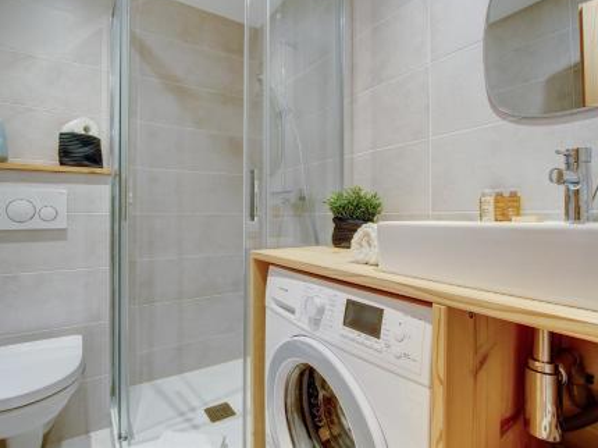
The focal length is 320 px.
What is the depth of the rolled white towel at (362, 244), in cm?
83.2
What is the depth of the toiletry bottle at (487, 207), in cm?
83.6
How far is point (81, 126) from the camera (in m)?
1.615
